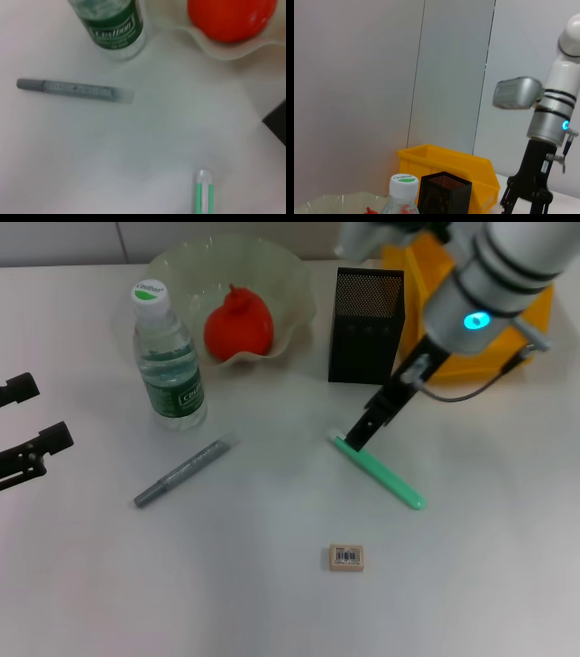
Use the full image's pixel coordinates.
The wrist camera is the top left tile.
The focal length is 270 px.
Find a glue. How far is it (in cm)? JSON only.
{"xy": [76, 89], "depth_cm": 29.4}
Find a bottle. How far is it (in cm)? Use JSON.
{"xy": [118, 24], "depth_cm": 24.3}
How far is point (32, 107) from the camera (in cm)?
30.4
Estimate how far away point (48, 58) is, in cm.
32.2
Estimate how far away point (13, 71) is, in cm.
32.2
